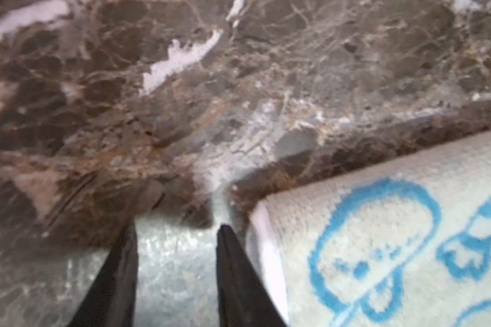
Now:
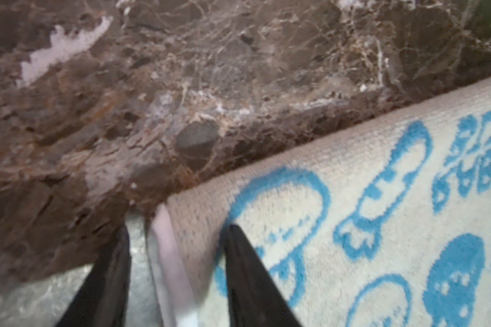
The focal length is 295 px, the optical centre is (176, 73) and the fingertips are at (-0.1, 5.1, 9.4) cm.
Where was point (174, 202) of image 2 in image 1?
[272, 199]
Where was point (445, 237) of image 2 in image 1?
out of view
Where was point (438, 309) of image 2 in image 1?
out of view
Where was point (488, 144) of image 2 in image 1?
out of view
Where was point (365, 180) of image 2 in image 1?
[480, 198]
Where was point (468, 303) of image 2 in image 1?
out of view
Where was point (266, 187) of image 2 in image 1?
[370, 198]
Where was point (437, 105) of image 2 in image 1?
out of view
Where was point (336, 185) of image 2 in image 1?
[447, 201]
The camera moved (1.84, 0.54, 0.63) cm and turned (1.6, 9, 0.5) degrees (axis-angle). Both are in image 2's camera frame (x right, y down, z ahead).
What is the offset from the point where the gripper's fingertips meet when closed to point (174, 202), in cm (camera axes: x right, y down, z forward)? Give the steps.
Match in image 1: (272, 199)
Lens distortion: small
Without the rotation = (272, 199) rotated by (-1.6, -9, -0.5) degrees = (225, 203)
Parallax in x = 225 - 174 = 51 px
Pixels from centre = 225 - 176 = 49 px
Depth = (focal length * move right - pixels from centre * move ahead) / parallax = (295 * 1.84 - 49 * 0.63) / 51 = (542.8 - 30.87) / 51 = 511.93 / 51 = 10.0 cm
Right of the camera ≈ -0.1 cm
Down from the camera ≈ 4.1 cm
From the fingertips = (right, down, depth) - fingertips = (-0.1, 4.1, 10.0) - (-0.1, 5.1, 9.4) = (0.0, -1.0, 0.6) cm
Is that point where the fingertips would close? maybe
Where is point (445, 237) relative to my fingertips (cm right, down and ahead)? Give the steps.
Match in image 1: out of view, so can't triangulate
Depth by eye ≈ 15.1 cm
Right of the camera ≈ 13.8 cm
Down from the camera ≈ 7.8 cm
From the fingertips = (right, down, depth) - fingertips = (13.8, 7.8, 15.1) - (-0.1, 5.1, 9.4) = (13.9, 2.7, 5.7) cm
Is that point where the fingertips would close? no
